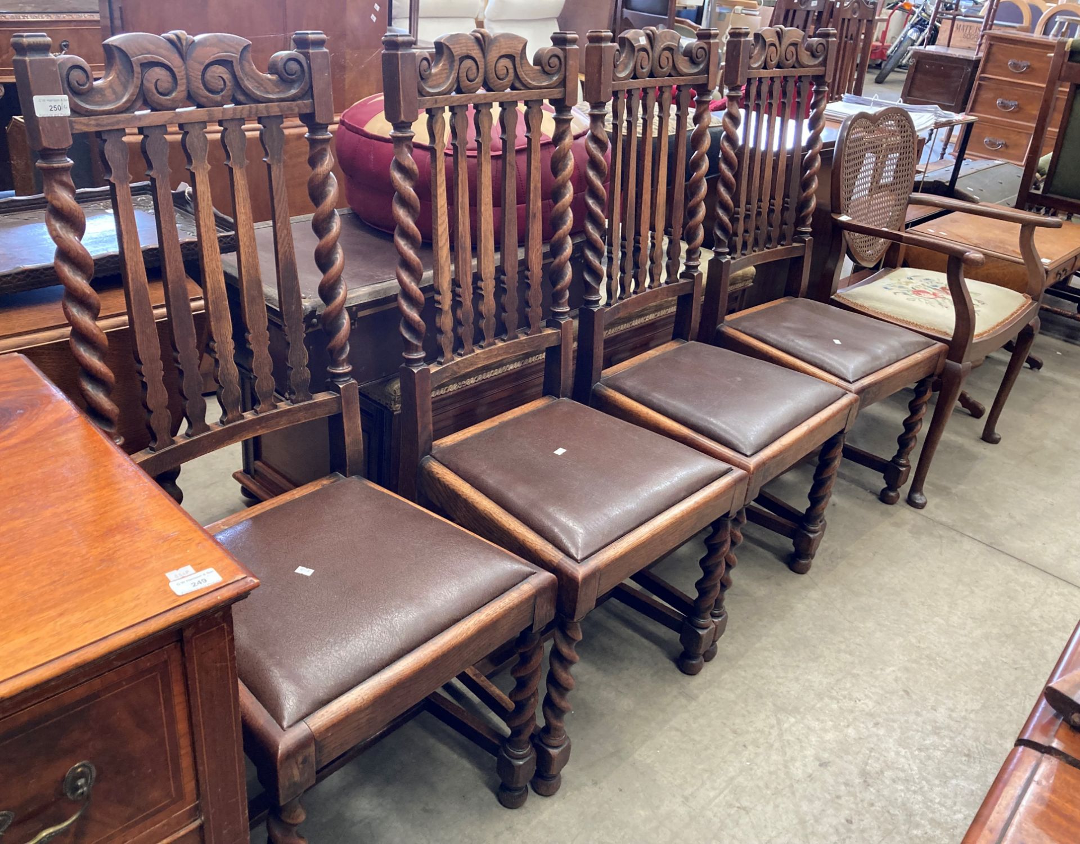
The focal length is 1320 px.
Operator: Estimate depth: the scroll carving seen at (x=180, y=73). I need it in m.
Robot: 1.78 m
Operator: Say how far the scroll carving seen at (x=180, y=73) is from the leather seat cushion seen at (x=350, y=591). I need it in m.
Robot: 0.74 m
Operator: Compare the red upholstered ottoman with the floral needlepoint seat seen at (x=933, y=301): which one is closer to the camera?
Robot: the red upholstered ottoman
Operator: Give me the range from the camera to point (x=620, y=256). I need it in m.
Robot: 2.50 m
